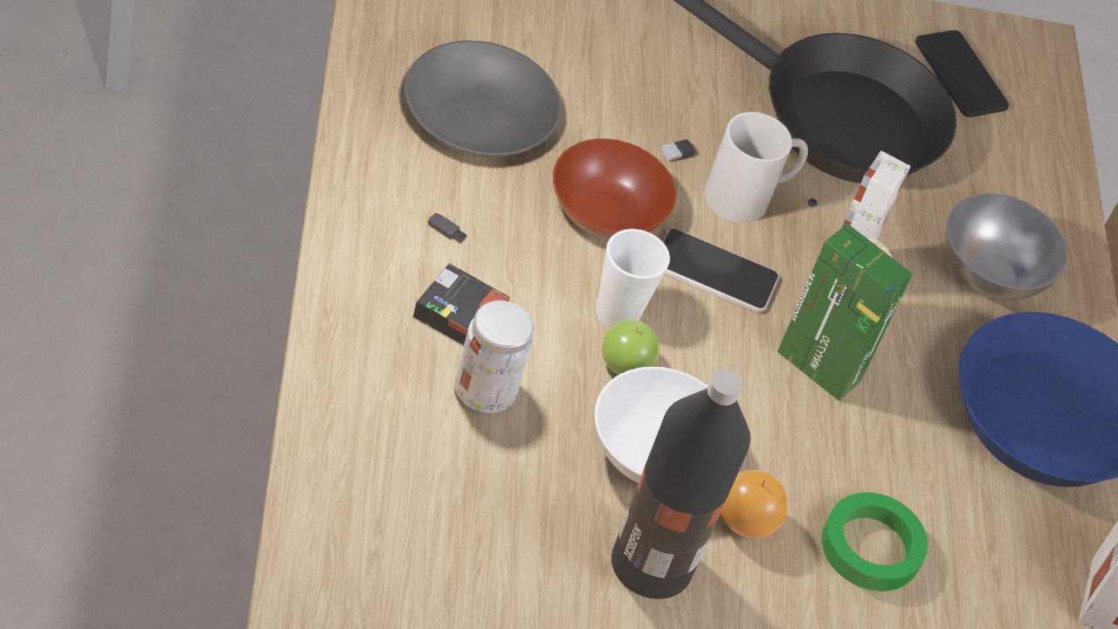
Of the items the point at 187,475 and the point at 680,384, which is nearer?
the point at 680,384

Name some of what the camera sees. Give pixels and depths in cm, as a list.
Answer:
- plug (678,149): 284.3 cm
- jar (494,356): 246.9 cm

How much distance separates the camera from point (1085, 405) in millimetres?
2721

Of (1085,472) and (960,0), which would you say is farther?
(960,0)

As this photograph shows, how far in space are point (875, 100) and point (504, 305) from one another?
0.716m

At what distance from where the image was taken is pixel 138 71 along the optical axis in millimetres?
4001

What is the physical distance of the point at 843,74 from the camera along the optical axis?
2997 mm

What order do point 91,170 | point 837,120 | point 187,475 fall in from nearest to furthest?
1. point 837,120
2. point 187,475
3. point 91,170

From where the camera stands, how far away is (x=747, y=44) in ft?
9.619

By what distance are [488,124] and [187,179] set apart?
46.31 inches

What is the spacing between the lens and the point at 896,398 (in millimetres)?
2676

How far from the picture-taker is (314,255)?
8.658 ft

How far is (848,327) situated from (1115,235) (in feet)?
3.201

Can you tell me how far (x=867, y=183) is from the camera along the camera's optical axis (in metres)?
2.636

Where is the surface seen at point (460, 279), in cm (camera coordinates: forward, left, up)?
(262.3, 10.9, 3.9)

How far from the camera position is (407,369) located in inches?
100.92

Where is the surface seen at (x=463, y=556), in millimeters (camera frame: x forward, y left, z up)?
(2424, 98, -248)

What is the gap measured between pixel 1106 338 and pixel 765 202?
1.394 ft
